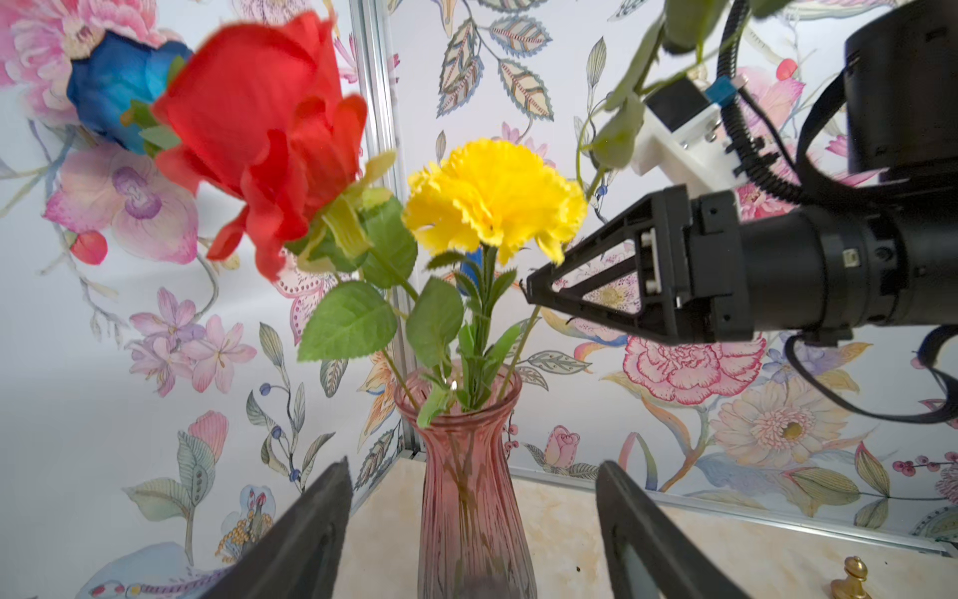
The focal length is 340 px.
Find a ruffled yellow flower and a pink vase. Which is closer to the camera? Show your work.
Ruffled yellow flower: at (494, 198), depth ≈ 13.0 cm
Pink vase: at (474, 550), depth ≈ 24.8 cm
Compare the depths: 13.0 < 24.8
Answer: ruffled yellow flower
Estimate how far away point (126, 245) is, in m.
0.251
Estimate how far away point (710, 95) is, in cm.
19.4
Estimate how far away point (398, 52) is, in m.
0.503
